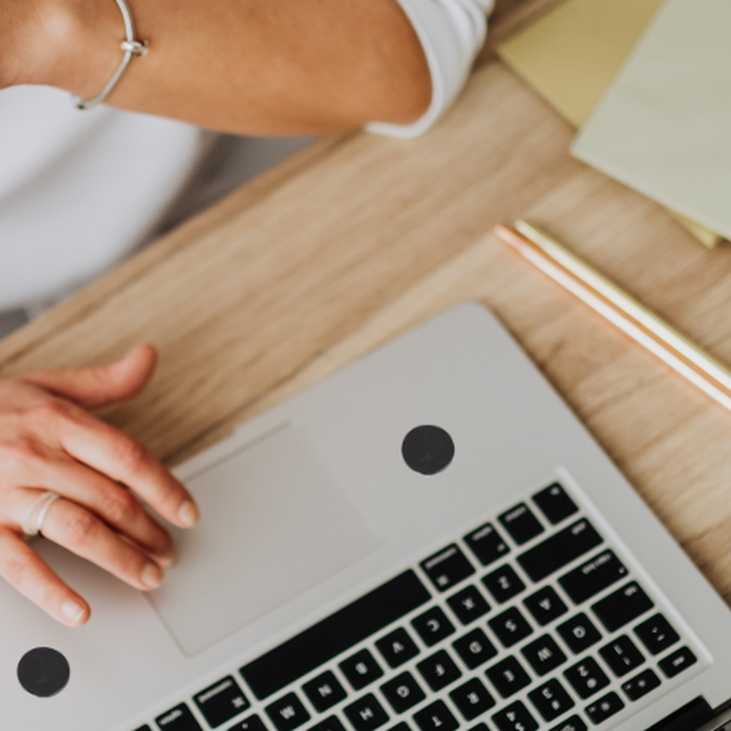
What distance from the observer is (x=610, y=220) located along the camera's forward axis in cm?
71

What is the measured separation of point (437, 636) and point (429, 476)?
3.9 inches

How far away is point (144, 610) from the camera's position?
2.02 feet

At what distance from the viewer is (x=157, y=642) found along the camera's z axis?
23.8 inches

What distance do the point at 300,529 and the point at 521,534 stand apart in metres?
0.13

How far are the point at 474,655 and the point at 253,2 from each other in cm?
44

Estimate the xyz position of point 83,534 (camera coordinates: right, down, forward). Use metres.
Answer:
(-0.16, 0.10, 0.61)

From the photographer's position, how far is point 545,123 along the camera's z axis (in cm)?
74

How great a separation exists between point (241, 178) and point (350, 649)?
0.49 meters

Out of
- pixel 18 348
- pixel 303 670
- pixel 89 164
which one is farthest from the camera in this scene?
pixel 89 164

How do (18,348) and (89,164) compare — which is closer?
(18,348)

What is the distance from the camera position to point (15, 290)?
2.76 feet

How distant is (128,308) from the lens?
2.31 feet

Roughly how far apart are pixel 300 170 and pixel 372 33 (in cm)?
10

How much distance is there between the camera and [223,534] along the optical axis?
2.08 feet

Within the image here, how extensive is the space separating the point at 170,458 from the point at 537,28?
15.8 inches

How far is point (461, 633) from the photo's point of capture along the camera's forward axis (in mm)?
595

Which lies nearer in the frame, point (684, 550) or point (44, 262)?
point (684, 550)

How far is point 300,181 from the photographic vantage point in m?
0.74

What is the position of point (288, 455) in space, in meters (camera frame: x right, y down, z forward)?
(-0.05, 0.06, 0.65)

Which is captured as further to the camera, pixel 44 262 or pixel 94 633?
pixel 44 262

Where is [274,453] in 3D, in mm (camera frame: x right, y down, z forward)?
(-57, 55, 654)

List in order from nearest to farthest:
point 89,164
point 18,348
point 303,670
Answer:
point 303,670 → point 18,348 → point 89,164
